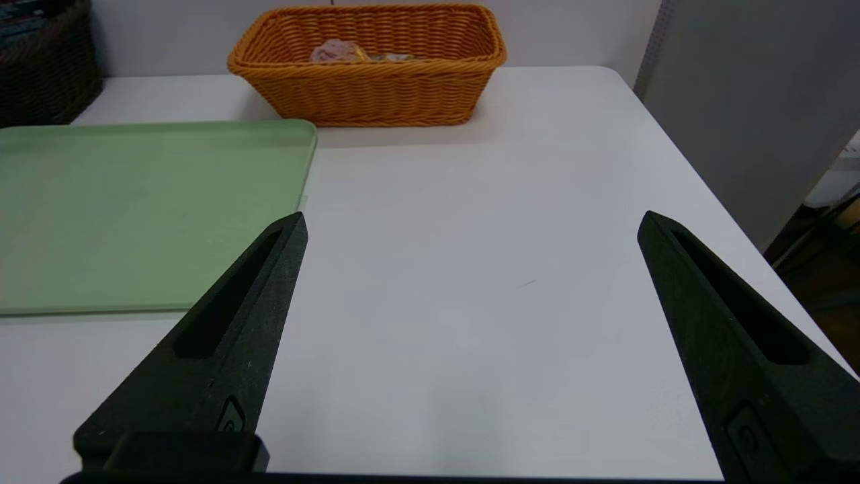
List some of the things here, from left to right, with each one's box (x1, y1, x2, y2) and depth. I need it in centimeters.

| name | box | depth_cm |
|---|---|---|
| green tray | [0, 120, 316, 315] | 39.3 |
| dark brown wicker basket | [0, 0, 103, 128] | 48.4 |
| orange wicker basket | [228, 4, 507, 126] | 57.9 |
| pink item | [310, 39, 367, 62] | 47.1 |

